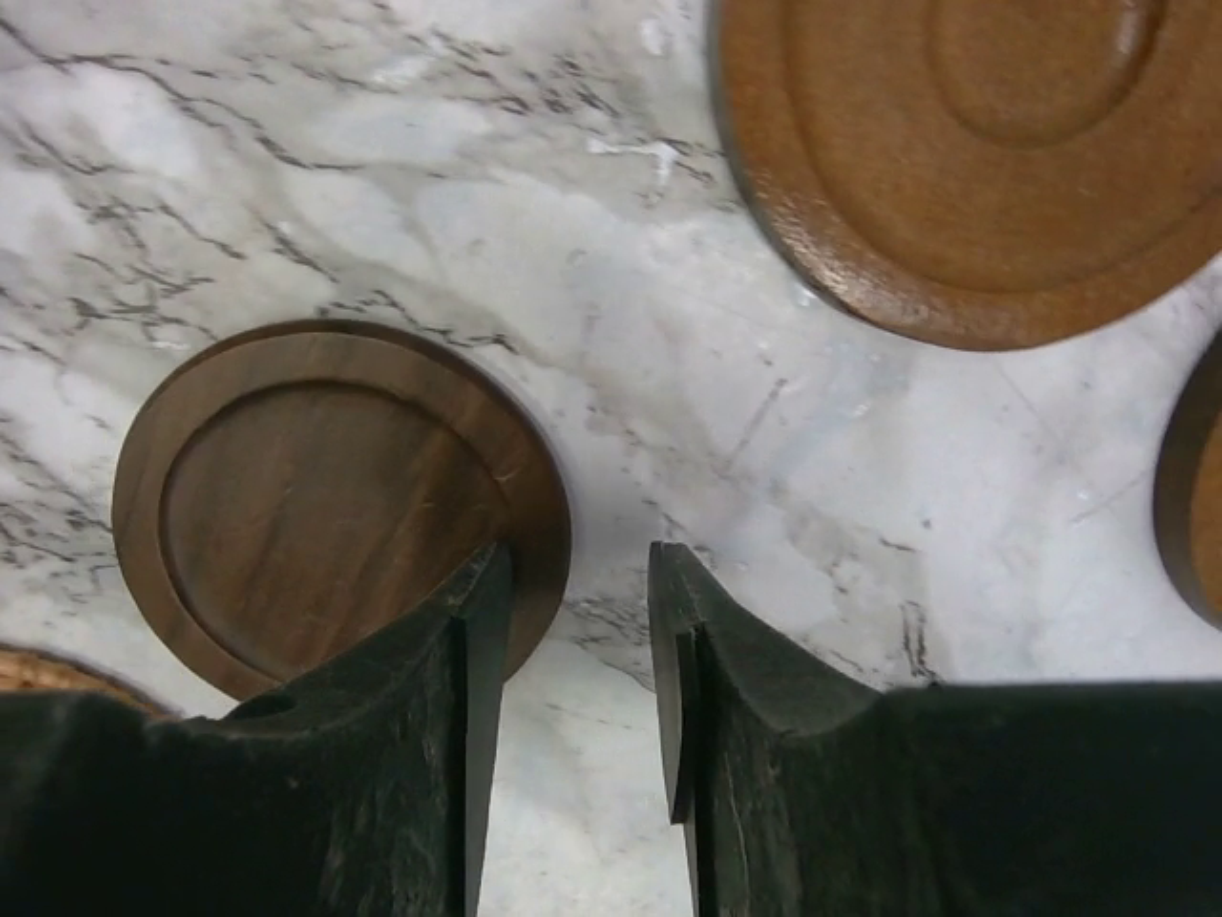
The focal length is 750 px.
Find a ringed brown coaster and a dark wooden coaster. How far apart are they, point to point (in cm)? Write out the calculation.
Ringed brown coaster: pixel (316, 469), depth ≈ 14.4 cm
Dark wooden coaster: pixel (1190, 459), depth ≈ 15.2 cm
Offset in the image plane ≈ 17.5 cm
Depth offset = 15.2 - 14.4 = 0.8 cm
Straight-line distance = sqrt(offset in the image plane^2 + depth offset^2) = sqrt(17.5^2 + 0.8^2) = 17.5 cm
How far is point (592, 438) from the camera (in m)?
0.152
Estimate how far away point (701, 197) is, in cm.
13.7
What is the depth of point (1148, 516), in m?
0.166
